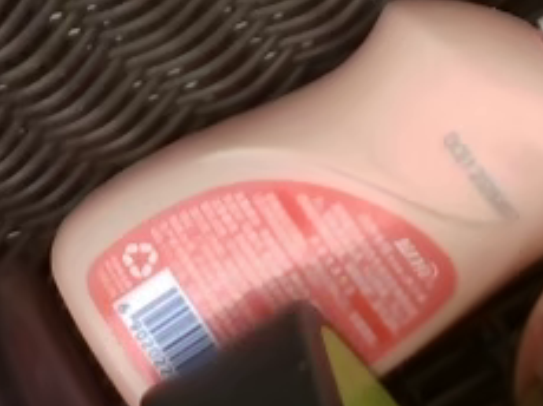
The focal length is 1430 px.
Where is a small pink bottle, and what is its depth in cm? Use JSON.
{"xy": [383, 194], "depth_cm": 24.0}
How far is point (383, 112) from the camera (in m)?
0.244
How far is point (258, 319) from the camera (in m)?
0.242
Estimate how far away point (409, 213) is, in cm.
23.8
